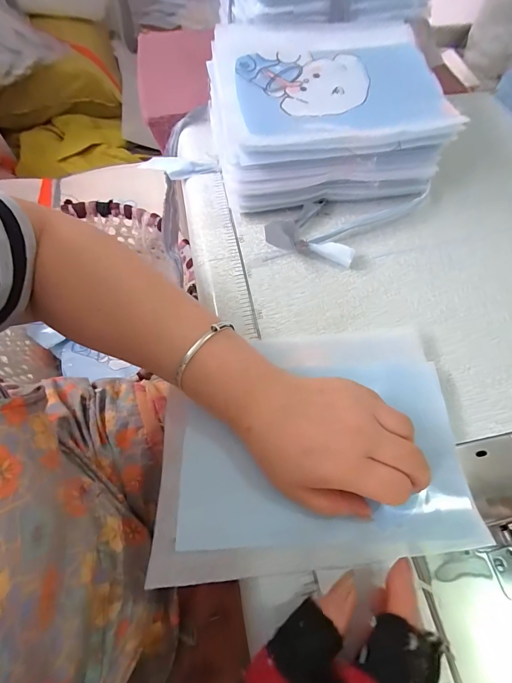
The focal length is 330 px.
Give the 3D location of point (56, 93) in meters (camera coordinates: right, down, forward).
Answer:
(-0.759, -0.946, 1.272)

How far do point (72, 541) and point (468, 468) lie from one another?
1.027 feet

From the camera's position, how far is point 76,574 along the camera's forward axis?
0.250 meters

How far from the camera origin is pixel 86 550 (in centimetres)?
26.7

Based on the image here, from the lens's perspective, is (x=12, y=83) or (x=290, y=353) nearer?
(x=290, y=353)

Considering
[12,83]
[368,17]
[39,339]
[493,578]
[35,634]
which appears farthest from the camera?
[12,83]

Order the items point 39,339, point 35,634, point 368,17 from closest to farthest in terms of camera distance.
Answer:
1. point 35,634
2. point 368,17
3. point 39,339

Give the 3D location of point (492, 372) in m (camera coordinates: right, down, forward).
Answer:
(0.219, 0.028, 0.304)

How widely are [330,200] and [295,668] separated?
0.396m

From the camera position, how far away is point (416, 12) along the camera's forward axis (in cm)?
39.2

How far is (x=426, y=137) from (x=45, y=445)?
427 mm

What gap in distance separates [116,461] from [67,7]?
183.4 cm

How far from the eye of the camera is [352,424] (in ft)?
0.733

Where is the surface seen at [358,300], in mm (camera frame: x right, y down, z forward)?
(105, -43, 339)

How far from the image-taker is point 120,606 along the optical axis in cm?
29.3

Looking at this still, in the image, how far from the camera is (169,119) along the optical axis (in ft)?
1.555

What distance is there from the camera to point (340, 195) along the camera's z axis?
378mm

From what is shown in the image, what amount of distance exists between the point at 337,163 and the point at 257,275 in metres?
0.141

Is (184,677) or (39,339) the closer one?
(184,677)

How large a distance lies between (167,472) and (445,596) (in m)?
0.210

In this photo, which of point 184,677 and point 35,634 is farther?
point 184,677

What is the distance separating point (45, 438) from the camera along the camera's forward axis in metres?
0.241

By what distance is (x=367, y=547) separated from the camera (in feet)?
0.760
